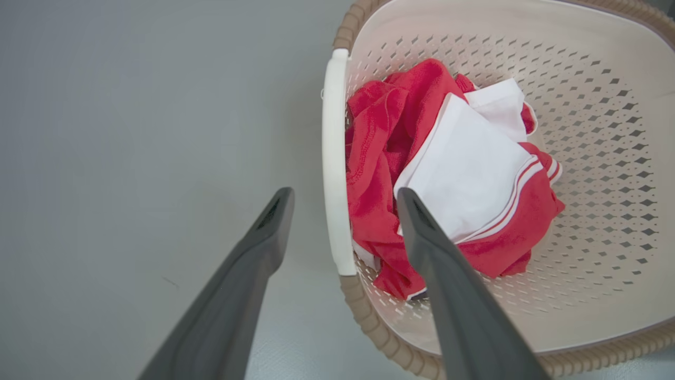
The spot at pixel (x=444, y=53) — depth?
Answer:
Seen from the camera, the spot at pixel (x=444, y=53) lies at a depth of 0.209 meters.
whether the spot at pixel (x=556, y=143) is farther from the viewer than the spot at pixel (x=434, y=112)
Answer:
Yep
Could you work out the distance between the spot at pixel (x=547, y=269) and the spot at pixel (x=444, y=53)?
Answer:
The distance from the spot at pixel (x=547, y=269) to the spot at pixel (x=444, y=53) is 0.211 meters.
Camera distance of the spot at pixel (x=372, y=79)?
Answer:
Seen from the camera, the spot at pixel (x=372, y=79) lies at a depth of 0.203 meters.
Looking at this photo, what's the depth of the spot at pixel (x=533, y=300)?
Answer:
Looking through the camera, the spot at pixel (x=533, y=300) is about 0.194 meters away.
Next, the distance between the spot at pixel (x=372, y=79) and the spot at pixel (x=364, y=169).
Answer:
The vector from the spot at pixel (x=372, y=79) to the spot at pixel (x=364, y=169) has a length of 0.078 meters.
